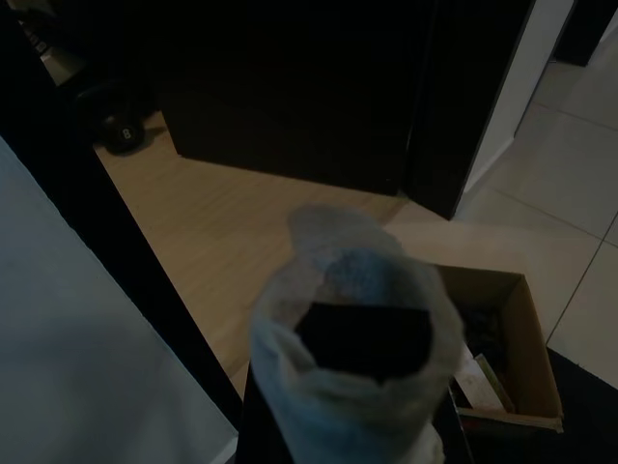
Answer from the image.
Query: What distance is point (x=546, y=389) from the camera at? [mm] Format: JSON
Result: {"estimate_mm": 592}
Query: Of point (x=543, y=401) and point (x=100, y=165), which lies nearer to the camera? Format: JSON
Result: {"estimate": "point (x=100, y=165)"}
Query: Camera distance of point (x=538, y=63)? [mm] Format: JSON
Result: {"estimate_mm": 885}
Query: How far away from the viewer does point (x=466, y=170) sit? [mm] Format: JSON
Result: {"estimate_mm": 903}
